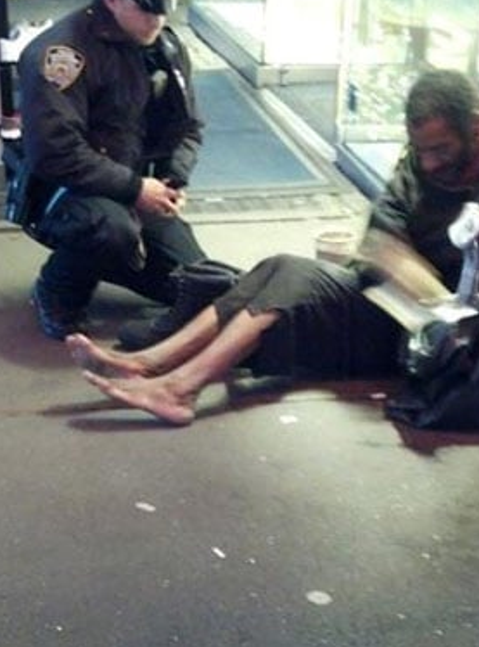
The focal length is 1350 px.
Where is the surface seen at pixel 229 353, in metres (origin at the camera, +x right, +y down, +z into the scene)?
(-0.03, 0.09, 4.00)

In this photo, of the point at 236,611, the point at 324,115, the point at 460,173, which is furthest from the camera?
the point at 324,115

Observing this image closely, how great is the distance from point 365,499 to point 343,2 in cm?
375

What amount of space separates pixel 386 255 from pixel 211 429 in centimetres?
76

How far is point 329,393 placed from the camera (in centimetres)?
427

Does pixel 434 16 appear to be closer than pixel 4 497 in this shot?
No

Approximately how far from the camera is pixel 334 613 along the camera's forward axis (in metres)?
3.14

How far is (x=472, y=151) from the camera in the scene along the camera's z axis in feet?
13.0

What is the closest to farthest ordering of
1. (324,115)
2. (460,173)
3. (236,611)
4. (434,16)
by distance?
(236,611) → (460,173) → (434,16) → (324,115)

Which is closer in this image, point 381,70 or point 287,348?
point 287,348

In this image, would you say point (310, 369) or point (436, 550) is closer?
point (436, 550)

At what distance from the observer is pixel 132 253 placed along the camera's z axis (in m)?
4.53

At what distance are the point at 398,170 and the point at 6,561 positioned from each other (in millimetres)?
1849

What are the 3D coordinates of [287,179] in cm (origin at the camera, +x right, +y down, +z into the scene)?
(23, -69, 643)

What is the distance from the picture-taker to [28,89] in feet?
14.4

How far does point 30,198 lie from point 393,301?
138 cm

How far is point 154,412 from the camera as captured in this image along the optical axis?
3956 mm

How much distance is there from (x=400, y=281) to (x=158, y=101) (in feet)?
3.88

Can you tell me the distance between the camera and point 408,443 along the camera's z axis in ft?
13.0

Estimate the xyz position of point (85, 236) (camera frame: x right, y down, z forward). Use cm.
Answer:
(-51, -29, 446)

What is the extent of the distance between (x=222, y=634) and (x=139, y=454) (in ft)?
2.89

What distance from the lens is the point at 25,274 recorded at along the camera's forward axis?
205 inches

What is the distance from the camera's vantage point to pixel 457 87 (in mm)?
3867
